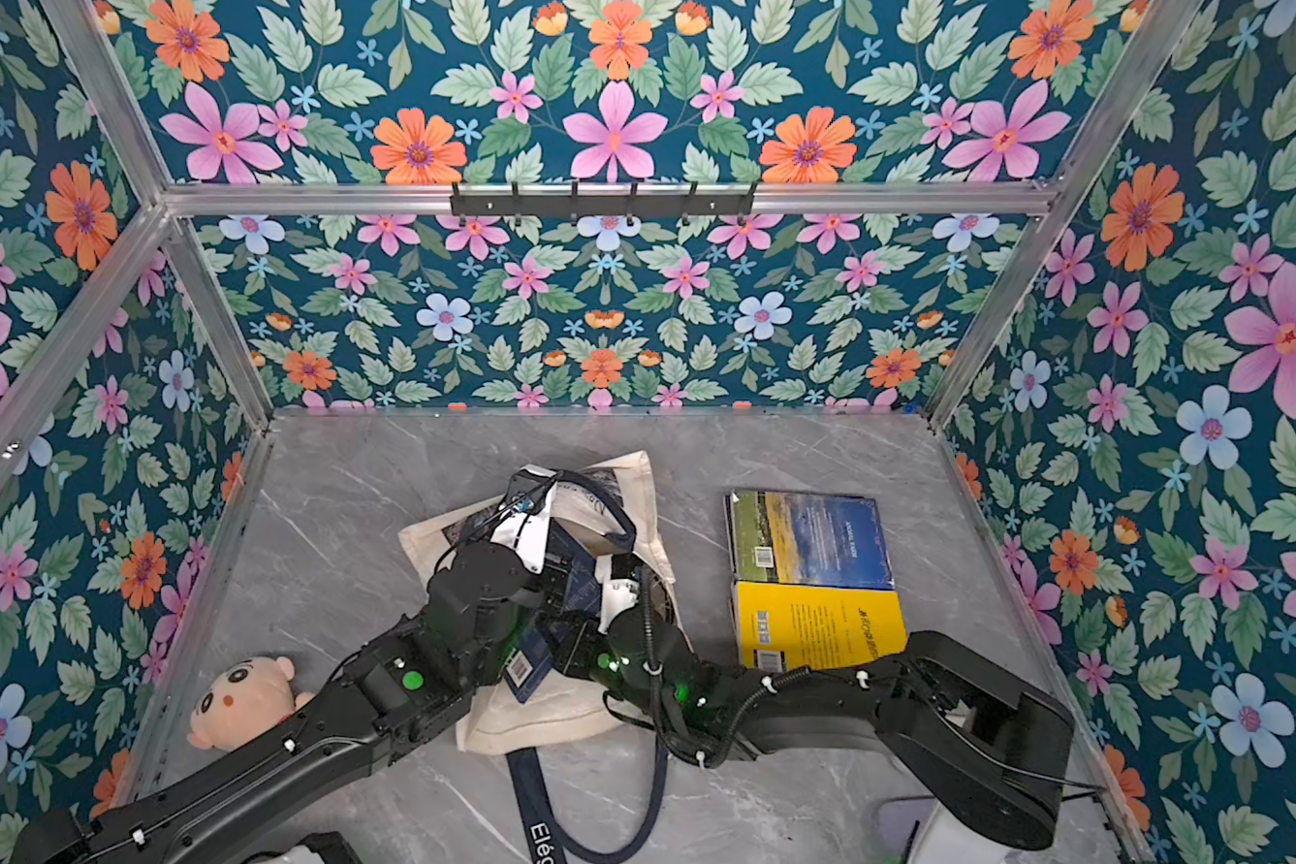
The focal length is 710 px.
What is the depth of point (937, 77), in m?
0.846
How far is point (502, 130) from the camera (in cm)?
89.1
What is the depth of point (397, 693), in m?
0.530
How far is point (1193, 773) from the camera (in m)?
0.779
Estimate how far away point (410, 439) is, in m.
1.195
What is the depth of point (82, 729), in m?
0.831
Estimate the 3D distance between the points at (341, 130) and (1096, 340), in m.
0.998
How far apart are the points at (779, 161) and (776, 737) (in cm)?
71.7
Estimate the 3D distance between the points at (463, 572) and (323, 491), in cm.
66.7
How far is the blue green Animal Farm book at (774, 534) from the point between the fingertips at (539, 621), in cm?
36.7
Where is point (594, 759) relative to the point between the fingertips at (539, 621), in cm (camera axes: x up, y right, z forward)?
-17.1, 6.7, 1.2
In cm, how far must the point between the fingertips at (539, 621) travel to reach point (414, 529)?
20.0
